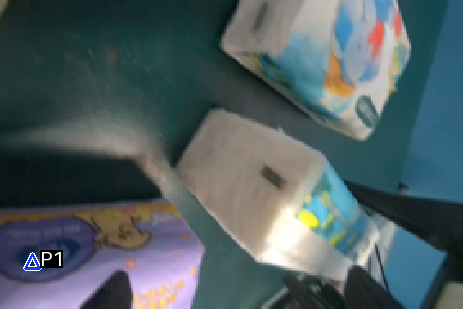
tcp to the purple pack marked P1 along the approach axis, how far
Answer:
Something like 0.6cm.
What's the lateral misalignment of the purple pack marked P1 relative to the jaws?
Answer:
From here, 8.3cm to the left.
